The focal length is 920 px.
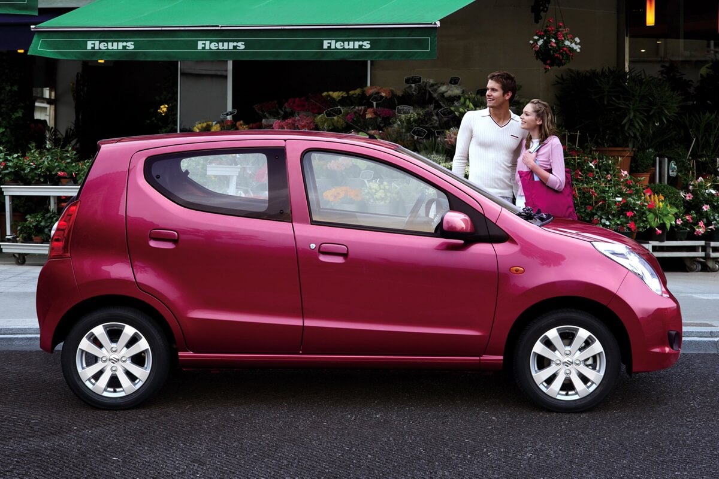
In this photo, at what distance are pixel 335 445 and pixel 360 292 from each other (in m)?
0.93

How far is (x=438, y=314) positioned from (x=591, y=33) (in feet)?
29.3

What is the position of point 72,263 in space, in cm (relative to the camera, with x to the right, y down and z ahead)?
(-170, 14, 546)

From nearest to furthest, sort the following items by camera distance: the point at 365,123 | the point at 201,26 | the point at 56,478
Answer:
the point at 56,478, the point at 201,26, the point at 365,123

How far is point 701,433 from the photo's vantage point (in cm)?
513

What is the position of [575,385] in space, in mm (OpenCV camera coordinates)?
(1272, 859, 5430)

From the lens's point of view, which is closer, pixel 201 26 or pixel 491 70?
pixel 201 26

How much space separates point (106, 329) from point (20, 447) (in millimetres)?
865

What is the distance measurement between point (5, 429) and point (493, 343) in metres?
2.82

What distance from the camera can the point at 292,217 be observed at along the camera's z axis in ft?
17.8

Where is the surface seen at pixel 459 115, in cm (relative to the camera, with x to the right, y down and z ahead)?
(121, -150, 1114)

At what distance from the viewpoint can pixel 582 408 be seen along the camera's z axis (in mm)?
5457

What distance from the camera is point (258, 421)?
210 inches

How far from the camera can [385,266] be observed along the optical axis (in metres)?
5.36

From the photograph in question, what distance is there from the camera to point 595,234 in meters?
5.70

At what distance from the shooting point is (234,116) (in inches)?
526

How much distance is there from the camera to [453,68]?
12969 mm

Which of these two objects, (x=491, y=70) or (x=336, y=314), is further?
(x=491, y=70)

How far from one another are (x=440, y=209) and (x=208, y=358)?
1649 millimetres

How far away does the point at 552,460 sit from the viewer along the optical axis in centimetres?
466

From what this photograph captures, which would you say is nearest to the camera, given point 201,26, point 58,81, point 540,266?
point 540,266

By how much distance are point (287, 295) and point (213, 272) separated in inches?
17.9

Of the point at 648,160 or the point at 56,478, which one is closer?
the point at 56,478
